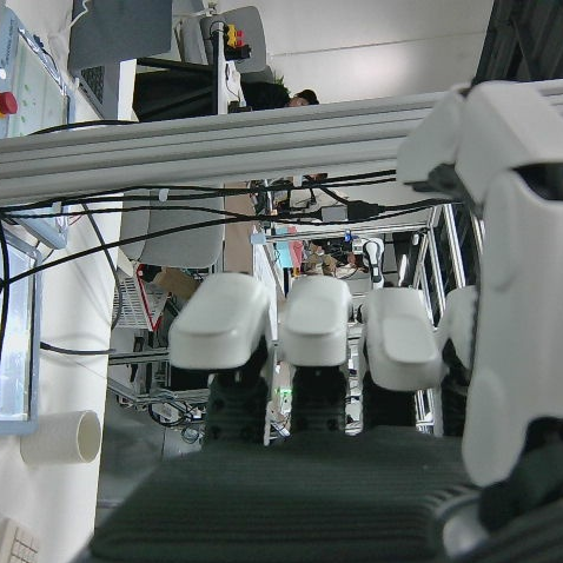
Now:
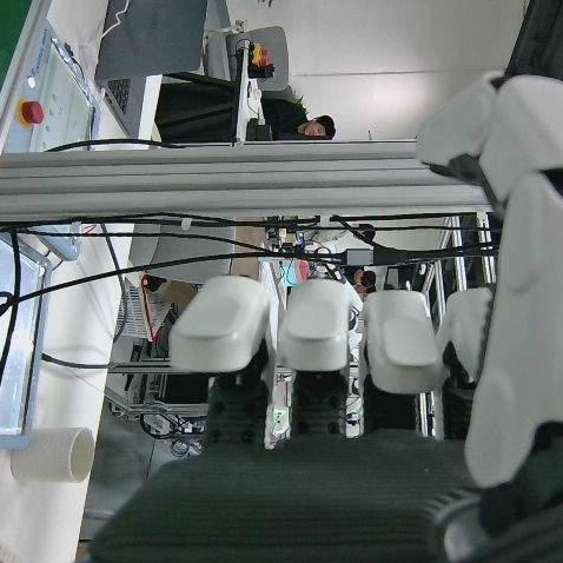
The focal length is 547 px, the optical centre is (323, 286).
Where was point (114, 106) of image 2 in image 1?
[90, 95]
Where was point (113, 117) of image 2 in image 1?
[90, 106]
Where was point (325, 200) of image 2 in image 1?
[295, 161]
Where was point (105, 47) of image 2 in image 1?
[75, 36]
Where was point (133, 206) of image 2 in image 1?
[110, 182]
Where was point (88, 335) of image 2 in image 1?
[86, 323]
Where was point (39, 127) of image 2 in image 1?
[14, 118]
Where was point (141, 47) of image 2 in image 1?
[111, 33]
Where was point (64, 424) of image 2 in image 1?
[69, 409]
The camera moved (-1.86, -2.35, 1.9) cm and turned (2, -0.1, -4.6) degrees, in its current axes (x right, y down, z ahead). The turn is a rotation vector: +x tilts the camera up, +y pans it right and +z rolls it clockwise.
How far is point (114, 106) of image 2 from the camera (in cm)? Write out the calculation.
Same point in image 1: (90, 95)
Lens distortion: small
Without the rotation = (90, 95) rotated by (-2, 0.1, 4.6) degrees = (109, 99)
Shift in y = 99 − 106 = -7 px, too small to triangulate
Estimated depth ≈ 118.7 cm
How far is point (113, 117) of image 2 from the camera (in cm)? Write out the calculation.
Same point in image 1: (90, 106)
Lens distortion: small
Without the rotation = (90, 106) rotated by (-2, 0.1, 4.6) degrees = (108, 109)
Shift in y = 109 − 117 = -8 px, too small to triangulate
Estimated depth ≈ 118.9 cm
